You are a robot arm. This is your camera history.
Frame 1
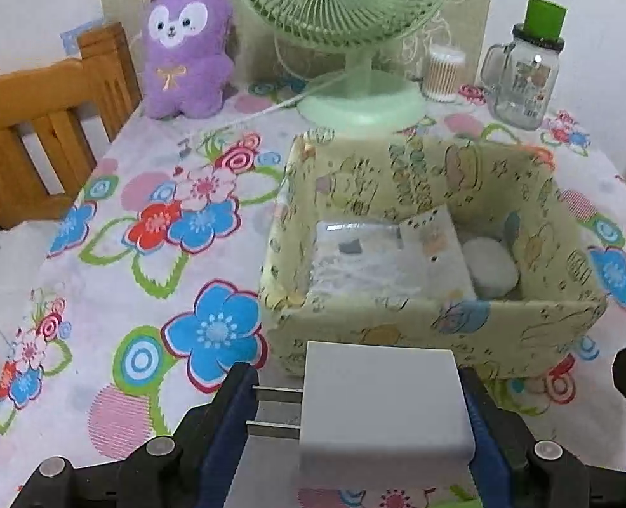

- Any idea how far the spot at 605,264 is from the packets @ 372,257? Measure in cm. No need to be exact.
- roughly 25 cm
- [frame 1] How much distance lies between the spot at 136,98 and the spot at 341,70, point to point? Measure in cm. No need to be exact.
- roughly 33 cm
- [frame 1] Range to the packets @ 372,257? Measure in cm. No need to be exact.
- roughly 28 cm
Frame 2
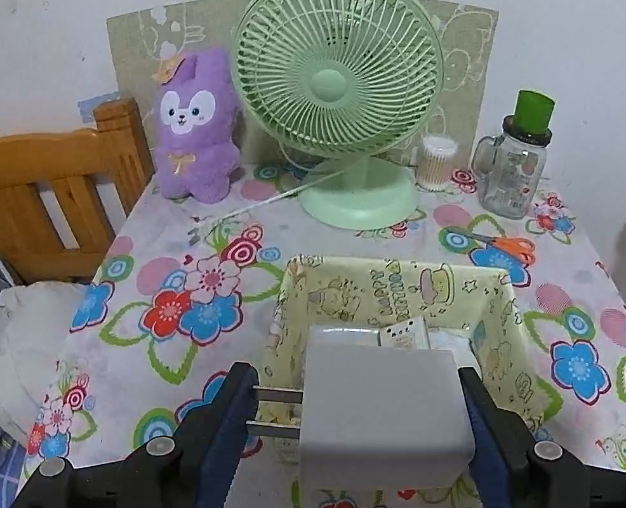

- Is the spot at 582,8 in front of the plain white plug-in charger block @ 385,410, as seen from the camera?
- no
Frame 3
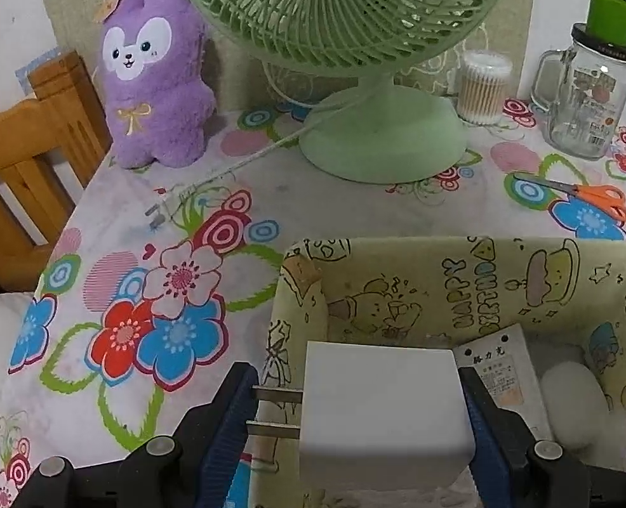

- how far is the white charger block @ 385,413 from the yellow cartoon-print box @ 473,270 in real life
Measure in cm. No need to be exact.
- roughly 10 cm
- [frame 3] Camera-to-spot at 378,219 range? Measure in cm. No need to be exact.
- roughly 32 cm
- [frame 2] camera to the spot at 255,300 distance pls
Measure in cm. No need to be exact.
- roughly 43 cm
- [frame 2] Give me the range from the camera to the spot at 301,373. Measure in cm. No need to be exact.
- roughly 34 cm
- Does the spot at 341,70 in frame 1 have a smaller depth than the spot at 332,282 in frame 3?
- no
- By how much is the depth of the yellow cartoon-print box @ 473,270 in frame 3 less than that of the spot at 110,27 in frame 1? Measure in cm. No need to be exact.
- 28 cm
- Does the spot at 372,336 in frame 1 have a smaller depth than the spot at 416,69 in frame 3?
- yes
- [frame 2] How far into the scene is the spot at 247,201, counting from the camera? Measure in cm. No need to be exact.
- roughly 57 cm
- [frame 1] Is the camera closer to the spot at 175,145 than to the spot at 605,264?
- no
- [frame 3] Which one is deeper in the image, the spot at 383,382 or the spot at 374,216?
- the spot at 374,216
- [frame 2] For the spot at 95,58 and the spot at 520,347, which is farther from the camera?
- the spot at 95,58
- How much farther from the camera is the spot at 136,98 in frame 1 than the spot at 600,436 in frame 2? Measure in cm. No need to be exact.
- 28 cm
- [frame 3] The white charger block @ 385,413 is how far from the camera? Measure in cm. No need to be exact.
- roughly 9 cm
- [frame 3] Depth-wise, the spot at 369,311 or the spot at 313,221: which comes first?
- the spot at 369,311
